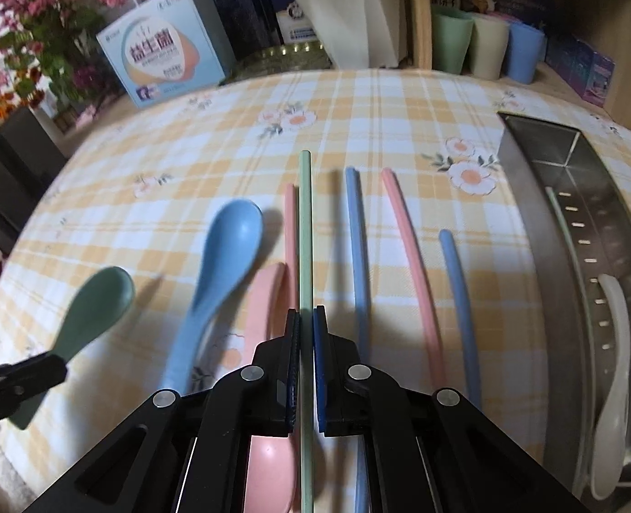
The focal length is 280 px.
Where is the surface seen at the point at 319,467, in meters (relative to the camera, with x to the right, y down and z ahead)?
(0.003, 0.104, 0.110)

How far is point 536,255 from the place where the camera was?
13.8cm

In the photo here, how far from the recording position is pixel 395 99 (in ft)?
0.85

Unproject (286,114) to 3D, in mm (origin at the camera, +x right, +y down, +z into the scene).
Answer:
(-30, -152, 274)

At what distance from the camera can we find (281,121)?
26.7cm

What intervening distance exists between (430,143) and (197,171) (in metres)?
0.22

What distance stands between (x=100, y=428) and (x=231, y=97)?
404 millimetres

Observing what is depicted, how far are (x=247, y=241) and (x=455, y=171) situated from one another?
16.3 centimetres

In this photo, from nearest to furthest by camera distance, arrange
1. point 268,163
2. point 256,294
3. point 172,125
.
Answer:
1. point 256,294
2. point 268,163
3. point 172,125

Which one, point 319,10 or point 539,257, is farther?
point 319,10

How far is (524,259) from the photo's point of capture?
0.475 feet

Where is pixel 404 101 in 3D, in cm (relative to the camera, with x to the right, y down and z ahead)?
(9.5, -16.3, 25.5)

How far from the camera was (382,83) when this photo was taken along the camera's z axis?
0.28 metres

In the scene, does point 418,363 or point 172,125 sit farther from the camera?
point 172,125

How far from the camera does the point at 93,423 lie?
130 millimetres

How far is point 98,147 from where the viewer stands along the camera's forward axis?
15.09 inches

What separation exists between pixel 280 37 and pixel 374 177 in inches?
21.98

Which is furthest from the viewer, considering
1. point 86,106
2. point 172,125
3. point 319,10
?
point 86,106

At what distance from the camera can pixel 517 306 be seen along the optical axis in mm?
132

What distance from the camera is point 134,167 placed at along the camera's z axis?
289 mm

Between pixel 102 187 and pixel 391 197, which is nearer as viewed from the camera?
pixel 391 197

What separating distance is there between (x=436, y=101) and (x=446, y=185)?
0.14 m

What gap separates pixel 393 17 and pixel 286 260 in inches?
14.26
